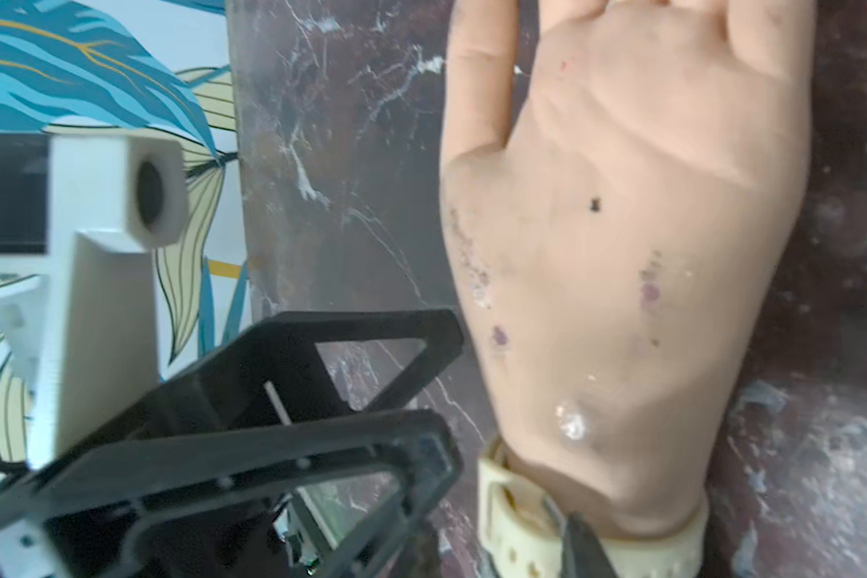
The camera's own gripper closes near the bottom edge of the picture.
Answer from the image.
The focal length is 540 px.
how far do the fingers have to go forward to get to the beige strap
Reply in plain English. About 1.5 centimeters along the axis.
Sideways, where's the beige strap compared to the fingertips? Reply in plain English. Should be 0.4 centimeters to the right.
